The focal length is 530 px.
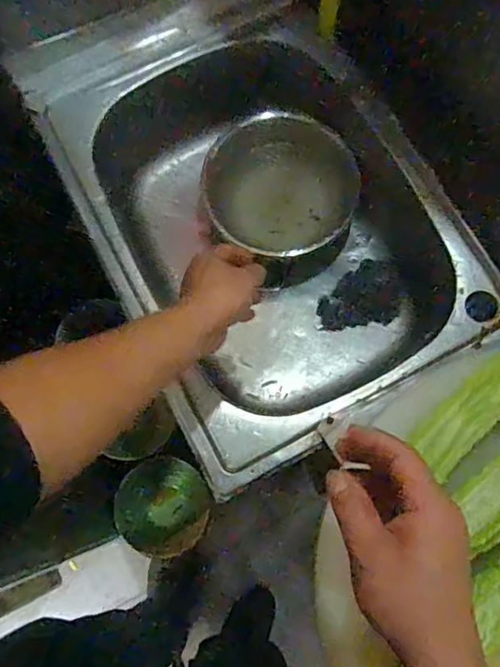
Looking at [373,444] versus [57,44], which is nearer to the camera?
[373,444]

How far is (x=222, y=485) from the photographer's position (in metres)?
0.60

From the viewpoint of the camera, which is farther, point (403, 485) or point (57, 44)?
point (57, 44)

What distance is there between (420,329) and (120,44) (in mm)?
609

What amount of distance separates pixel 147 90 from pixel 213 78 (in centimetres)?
11.3

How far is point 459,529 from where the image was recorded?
31.2 cm

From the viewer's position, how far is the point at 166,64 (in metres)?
0.81

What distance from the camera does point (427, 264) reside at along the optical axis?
32.67 inches

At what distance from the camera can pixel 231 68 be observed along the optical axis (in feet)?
2.83

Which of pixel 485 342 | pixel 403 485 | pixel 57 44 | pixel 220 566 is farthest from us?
pixel 57 44

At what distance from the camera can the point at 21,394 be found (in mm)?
365

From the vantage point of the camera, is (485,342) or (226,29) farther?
(226,29)

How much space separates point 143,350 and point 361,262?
524 mm

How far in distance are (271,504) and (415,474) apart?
303 millimetres

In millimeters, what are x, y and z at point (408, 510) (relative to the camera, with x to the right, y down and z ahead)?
(95, 107, 313)

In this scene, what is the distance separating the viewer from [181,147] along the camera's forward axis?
903 mm

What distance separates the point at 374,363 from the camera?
2.654 feet

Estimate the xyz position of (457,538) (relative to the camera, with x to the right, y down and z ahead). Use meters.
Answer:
(0.124, 0.123, 0.310)

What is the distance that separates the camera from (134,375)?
426 millimetres

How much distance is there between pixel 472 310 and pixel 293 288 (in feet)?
0.96

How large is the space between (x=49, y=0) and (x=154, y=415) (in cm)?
55.1

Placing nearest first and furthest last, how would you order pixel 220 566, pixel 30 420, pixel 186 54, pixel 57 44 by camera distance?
pixel 30 420 → pixel 220 566 → pixel 57 44 → pixel 186 54

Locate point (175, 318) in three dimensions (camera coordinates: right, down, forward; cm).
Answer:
(-6.2, -1.2, 44.5)
